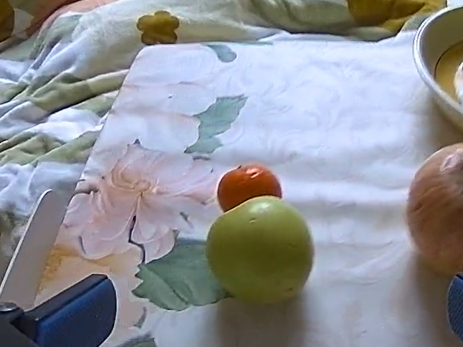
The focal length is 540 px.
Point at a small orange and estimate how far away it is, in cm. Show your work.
Pixel: (246, 182)
Edge pixels: (217, 192), (276, 177)
Size in pixels = √((276 − 217)² + (192 − 177)²) = 61 px
True size ≈ 3.4 cm
Distance = focal length × true size ÷ size in pixels = 540 × 3.4 ÷ 61 = 30.1 cm
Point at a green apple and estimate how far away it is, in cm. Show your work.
Pixel: (259, 246)
Edge pixels: (247, 200), (273, 303)
Size in pixels = √((273 − 247)² + (303 − 200)²) = 106 px
True size ≈ 5.2 cm
Distance = focal length × true size ÷ size in pixels = 540 × 5.2 ÷ 106 = 26.5 cm
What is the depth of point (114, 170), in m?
0.34
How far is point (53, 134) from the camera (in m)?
0.66
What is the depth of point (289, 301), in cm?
27.3
